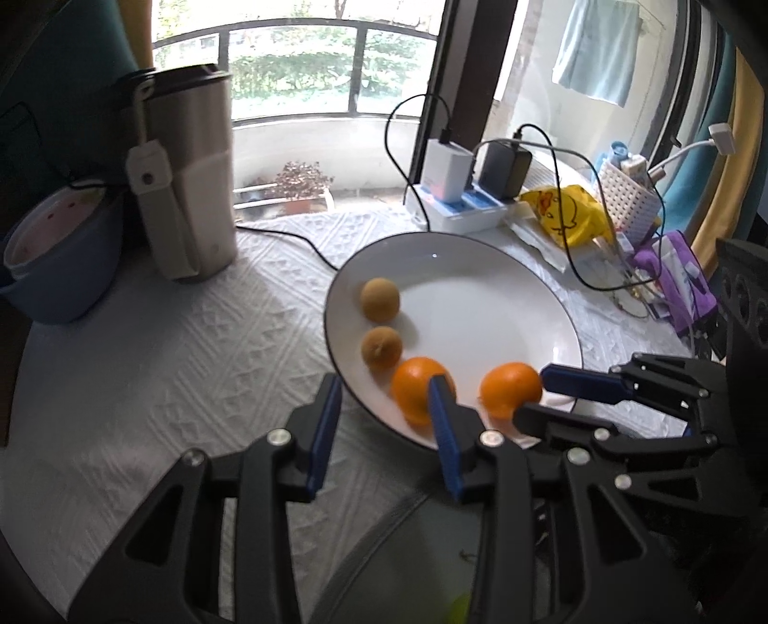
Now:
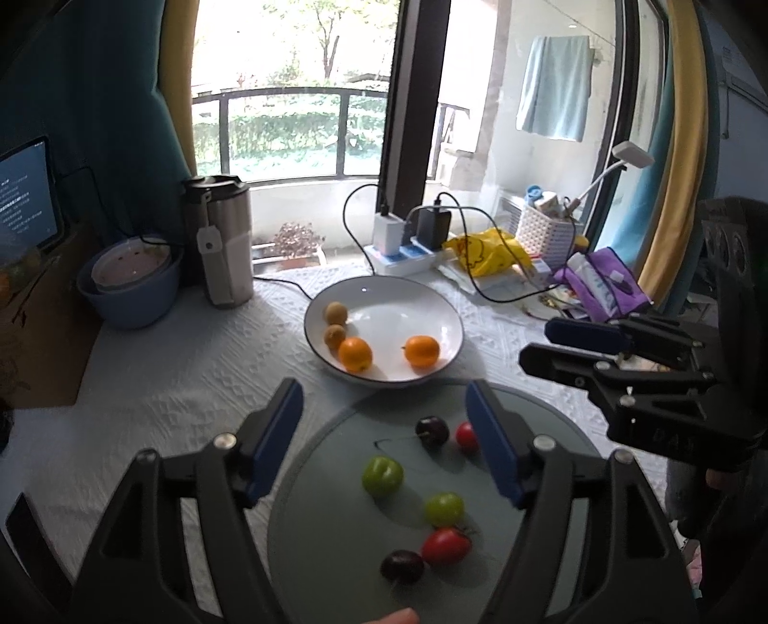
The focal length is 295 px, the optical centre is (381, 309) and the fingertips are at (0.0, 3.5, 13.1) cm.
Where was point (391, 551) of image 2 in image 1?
out of view
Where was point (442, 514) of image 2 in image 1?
out of view
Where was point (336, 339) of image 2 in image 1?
[386, 357]
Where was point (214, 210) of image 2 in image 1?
[160, 113]
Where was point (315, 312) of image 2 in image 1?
[343, 294]
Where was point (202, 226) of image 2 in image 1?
[135, 144]
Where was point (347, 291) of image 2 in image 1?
[397, 256]
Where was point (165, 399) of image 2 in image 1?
[98, 463]
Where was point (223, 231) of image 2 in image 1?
[177, 150]
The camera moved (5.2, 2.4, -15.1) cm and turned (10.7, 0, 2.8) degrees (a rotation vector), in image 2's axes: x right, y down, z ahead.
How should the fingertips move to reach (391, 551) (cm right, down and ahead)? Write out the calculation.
Same point in image 1: out of view, so can't triangulate
Depth by eye ~ 15.9 cm
Right of the camera ~ 0.7 cm
Down from the camera ~ 17.5 cm
Offset = (right, down, depth) - fingertips = (0.7, 17.5, 15.9) - (0.0, 3.5, 13.1) = (0.7, 14.0, 2.8) cm
Between the fingers? no
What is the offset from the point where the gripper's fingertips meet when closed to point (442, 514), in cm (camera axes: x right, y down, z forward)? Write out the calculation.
Same point in image 1: out of view, so can't triangulate
Depth by eye ~ 16.8 cm
Right of the camera ~ 4.3 cm
Down from the camera ~ 14.5 cm
Offset = (right, down, depth) - fingertips = (4.3, 14.5, 16.8) - (0.0, 3.5, 13.1) = (4.3, 11.0, 3.7) cm
Between the fingers? no
